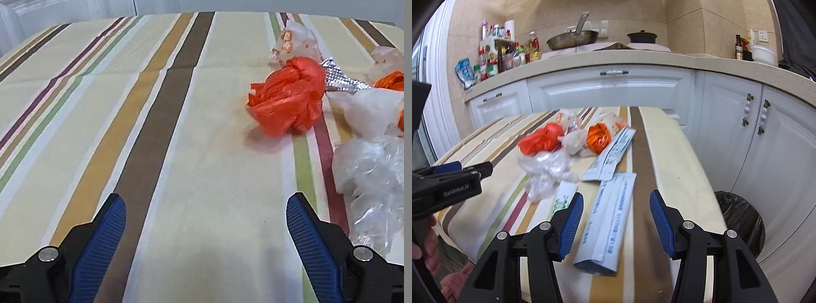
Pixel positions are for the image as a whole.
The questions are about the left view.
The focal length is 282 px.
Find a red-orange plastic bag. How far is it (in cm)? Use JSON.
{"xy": [286, 97], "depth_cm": 18.6}
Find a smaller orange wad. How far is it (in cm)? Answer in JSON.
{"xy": [394, 80], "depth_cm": 21.2}
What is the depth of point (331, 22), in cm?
41.7
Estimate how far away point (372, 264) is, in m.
0.06
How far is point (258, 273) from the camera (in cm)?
13.7
